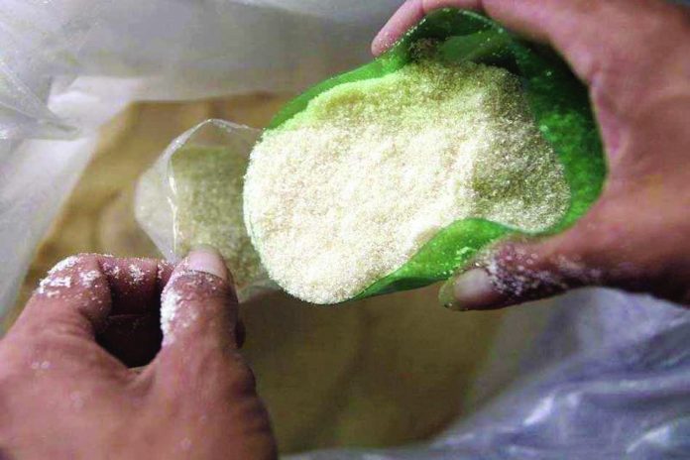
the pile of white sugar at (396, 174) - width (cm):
6.5
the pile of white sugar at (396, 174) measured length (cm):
11.5
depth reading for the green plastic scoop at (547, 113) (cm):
36.7
